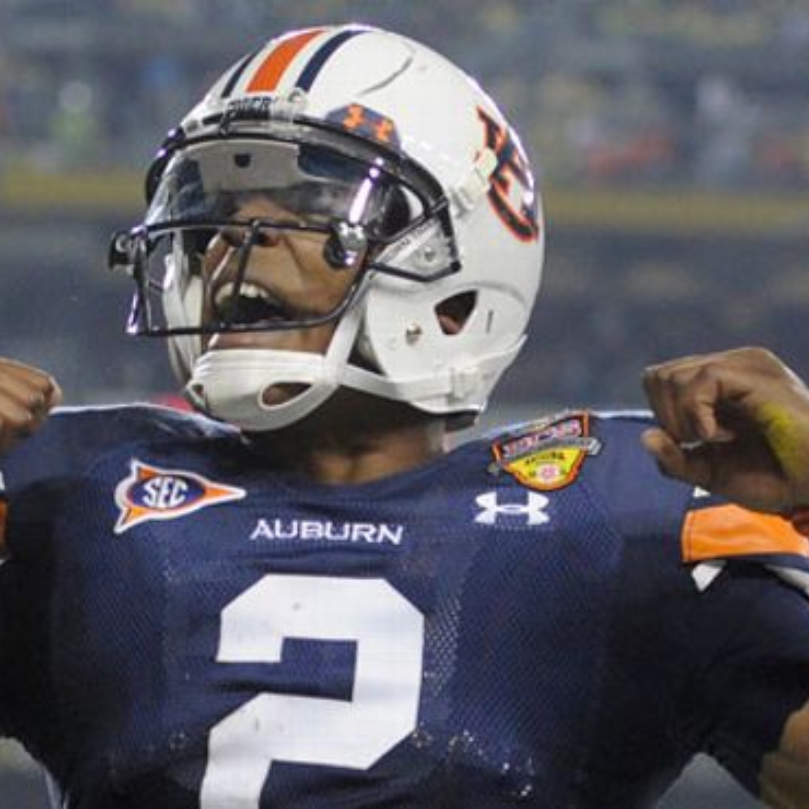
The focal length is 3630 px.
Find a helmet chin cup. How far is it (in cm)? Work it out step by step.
Pixel: (267, 372)
Opposite edges: (191, 401), (348, 357)
Size in pixels = sqrt((348 - 191)^2 + (401 - 357)^2) = 163 px
Real size: about 11.7 cm
Distance = focal length * real size / size in pixels = 3630 * 11.7 / 163 = 260.6 cm
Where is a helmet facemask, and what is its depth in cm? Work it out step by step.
Pixel: (265, 217)
Opposite edges: (130, 331), (427, 178)
Size in pixels = sqrt((427 - 130)^2 + (331 - 178)^2) = 334 px
Real size: about 24.6 cm
Distance = focal length * real size / size in pixels = 3630 * 24.6 / 334 = 267.4 cm
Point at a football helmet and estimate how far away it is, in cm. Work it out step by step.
Pixel: (370, 217)
Opposite edges: (112, 261), (536, 200)
Size in pixels = sqrt((536 - 112)^2 + (261 - 200)^2) = 428 px
Real size: about 31.7 cm
Distance = focal length * real size / size in pixels = 3630 * 31.7 / 428 = 268.9 cm
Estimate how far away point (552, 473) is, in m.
2.635
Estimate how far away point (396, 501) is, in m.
2.633
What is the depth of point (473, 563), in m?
2.582
